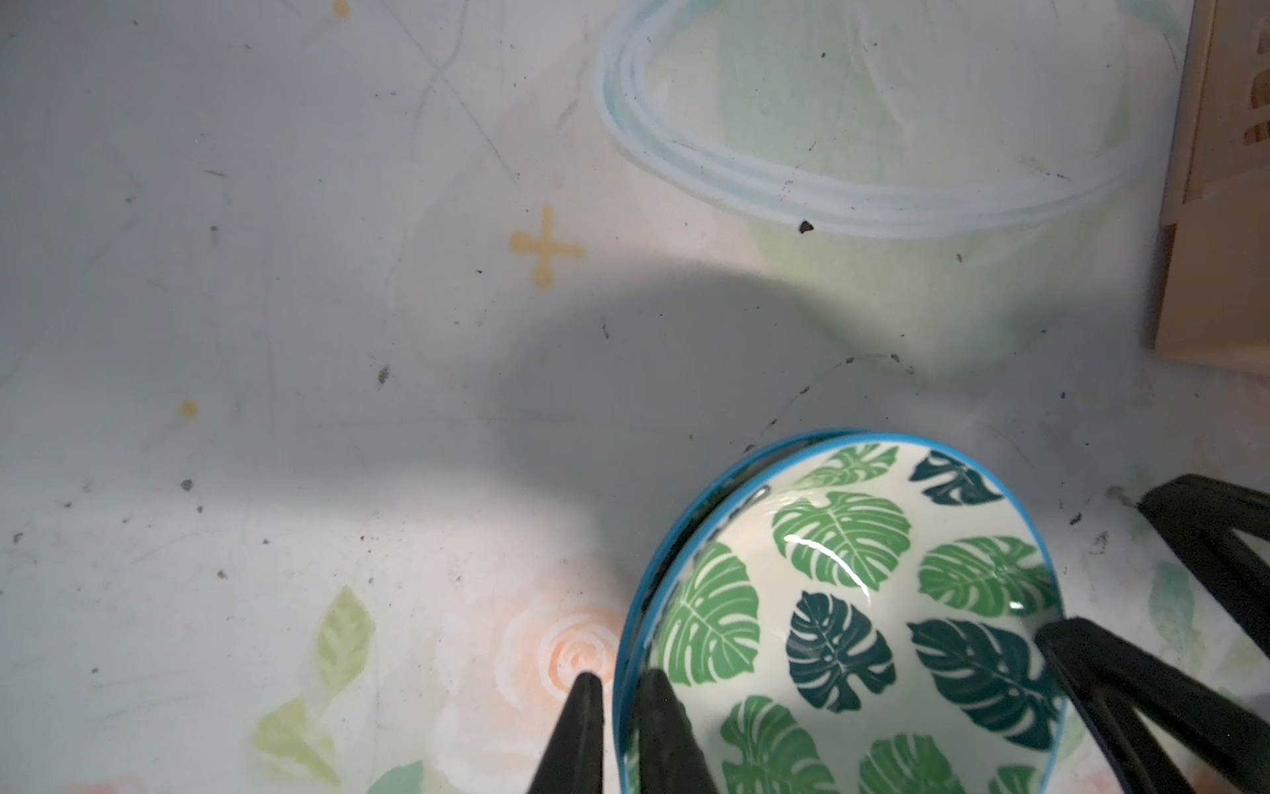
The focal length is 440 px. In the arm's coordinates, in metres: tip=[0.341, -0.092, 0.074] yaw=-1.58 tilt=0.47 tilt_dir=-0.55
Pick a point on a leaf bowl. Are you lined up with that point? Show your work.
Leaf bowl: at (840, 613)
Where the gripper would land: (623, 670)
Gap right in the picture ≈ 0.085 m
Gap up in the picture ≈ -0.015 m (as if seen from straight overhead; perspective puts the point's pixel above the landing spot)
Picture right, in the arm's axes = (cos(yaw), sin(yaw)) = (cos(-1.58), sin(-1.58)) = (-0.009, -1.000)
Picture up, in the arm's axes = (-sin(yaw), cos(yaw)) = (1.000, -0.009)
Move = gap right × picture right + gap up × picture up = 0.085 × (-0.009, -1.000) + (-0.015) × (1.000, -0.009) = (-0.016, -0.085) m
Goal = tip + move = (0.341, -0.092) + (-0.016, -0.085) = (0.325, -0.177) m
Length of the move = √((-0.016)² + (-0.085)²) = 0.086 m
Lined up (within 0.02 m)? 0.086 ≥ 0.02, so no
